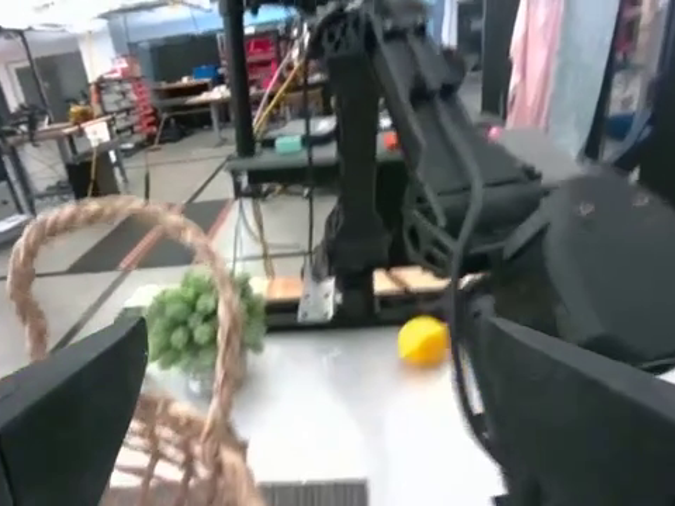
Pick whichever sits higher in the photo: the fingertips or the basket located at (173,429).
the fingertips
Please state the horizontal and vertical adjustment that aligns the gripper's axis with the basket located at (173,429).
left 2.6 inches, down 4.8 inches
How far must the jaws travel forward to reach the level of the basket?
about 4.2 inches
